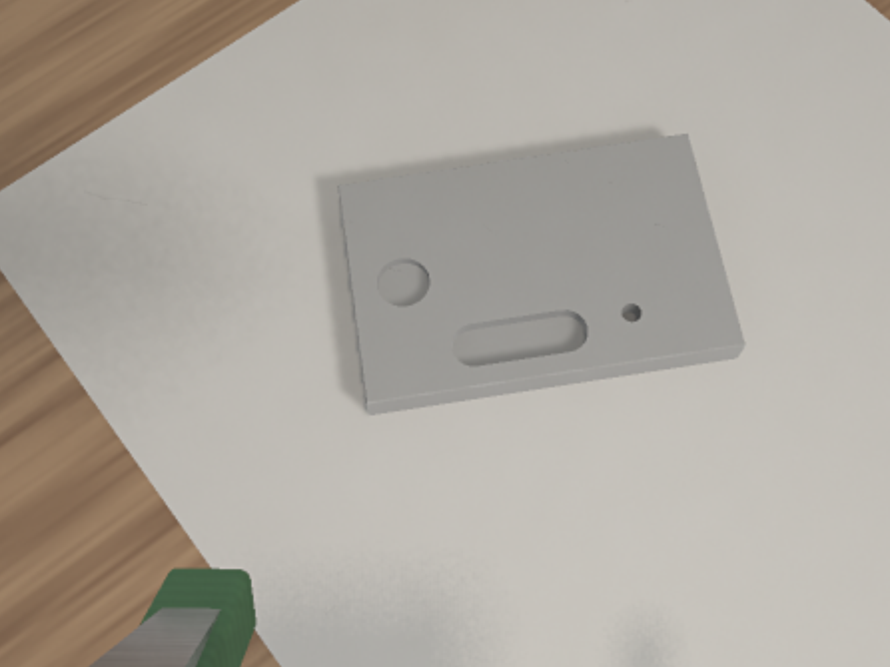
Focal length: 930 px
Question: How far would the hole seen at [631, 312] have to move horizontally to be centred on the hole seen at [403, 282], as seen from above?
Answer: ~6.2 cm

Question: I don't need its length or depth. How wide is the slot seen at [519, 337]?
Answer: ~1.2 cm

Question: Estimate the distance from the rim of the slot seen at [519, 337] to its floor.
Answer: ~0.4 cm

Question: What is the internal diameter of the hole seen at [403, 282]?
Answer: ~1.5 cm

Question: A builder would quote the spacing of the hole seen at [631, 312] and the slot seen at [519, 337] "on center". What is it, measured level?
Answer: ~3.1 cm

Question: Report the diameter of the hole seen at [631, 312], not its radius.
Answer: ~0.5 cm

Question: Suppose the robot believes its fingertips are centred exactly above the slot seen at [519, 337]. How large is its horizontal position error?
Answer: ~8.5 cm

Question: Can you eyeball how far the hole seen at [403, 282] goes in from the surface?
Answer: ~0.3 cm

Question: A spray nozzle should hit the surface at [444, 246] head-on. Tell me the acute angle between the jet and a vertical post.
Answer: ~0 degrees

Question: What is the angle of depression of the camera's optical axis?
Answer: ~66 degrees

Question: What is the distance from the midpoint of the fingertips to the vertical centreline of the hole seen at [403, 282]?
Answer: ~10.7 cm

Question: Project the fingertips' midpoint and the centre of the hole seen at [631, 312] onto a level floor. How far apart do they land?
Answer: ~9.6 cm

